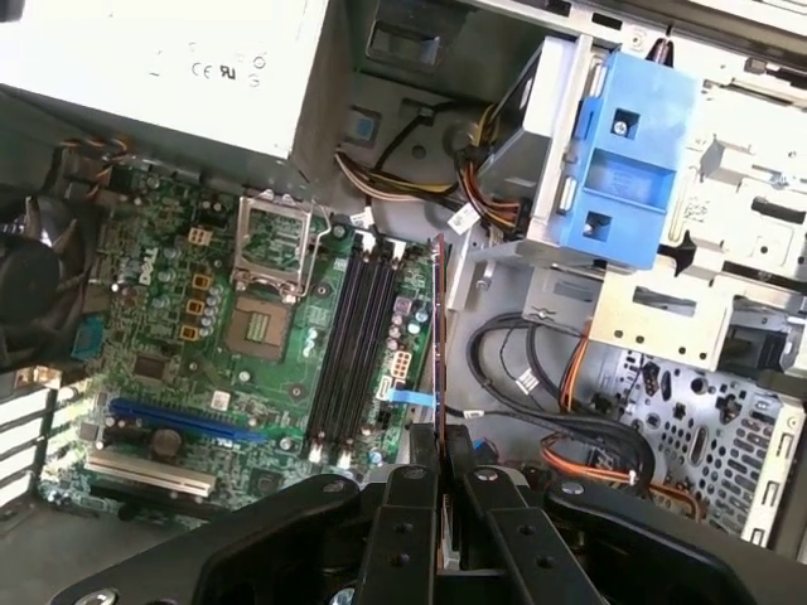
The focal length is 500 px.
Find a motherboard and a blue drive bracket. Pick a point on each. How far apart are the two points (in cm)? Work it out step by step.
Motherboard: at (254, 330), depth ≈ 35.1 cm
Blue drive bracket: at (628, 139), depth ≈ 20.2 cm
Gap across the image ≈ 21.5 cm
Depth gap = 35.1 − 20.2 = 14.9 cm
Straight-line distance = √(gap across the image² + depth gap²) = √(21.5² + 14.9²) = 26.2 cm
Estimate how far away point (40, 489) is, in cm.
35.2
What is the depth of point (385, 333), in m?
0.352
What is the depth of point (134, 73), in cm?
20.1
